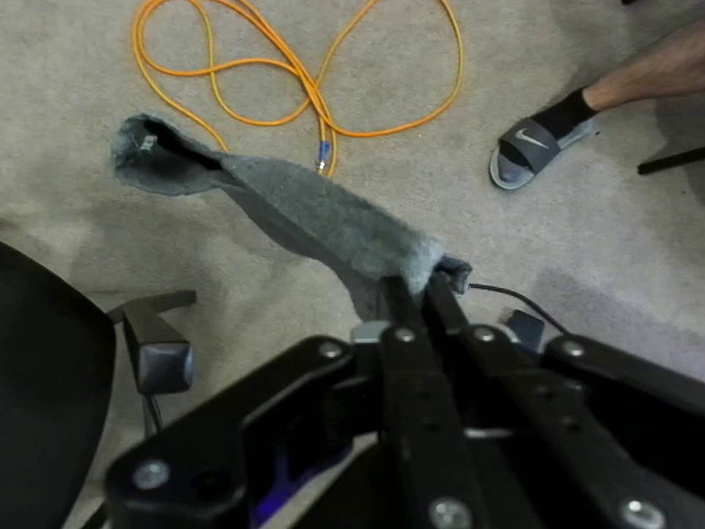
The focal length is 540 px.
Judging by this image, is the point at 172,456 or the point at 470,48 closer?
the point at 172,456

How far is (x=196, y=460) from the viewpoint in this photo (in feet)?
0.287

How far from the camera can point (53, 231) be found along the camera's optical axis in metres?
1.167

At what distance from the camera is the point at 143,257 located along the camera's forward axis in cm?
120.4

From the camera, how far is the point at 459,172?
1343mm

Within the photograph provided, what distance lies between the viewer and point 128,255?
1.198 metres

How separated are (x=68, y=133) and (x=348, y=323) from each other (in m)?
0.774

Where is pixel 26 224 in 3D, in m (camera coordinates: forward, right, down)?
(1.156, -0.724, -0.089)

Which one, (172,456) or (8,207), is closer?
(172,456)

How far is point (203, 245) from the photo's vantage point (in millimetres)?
1231

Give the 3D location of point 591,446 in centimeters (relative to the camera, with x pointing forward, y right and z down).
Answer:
(8.6, 3.7, 2.8)

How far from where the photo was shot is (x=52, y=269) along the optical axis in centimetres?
116.4

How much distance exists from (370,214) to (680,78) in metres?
1.066

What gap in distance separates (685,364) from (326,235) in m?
1.533

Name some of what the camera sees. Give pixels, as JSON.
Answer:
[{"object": "orange cord", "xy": [288, 63]}]

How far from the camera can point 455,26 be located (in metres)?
1.365

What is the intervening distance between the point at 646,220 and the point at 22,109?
152.7 centimetres

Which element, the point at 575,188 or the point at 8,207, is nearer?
the point at 8,207
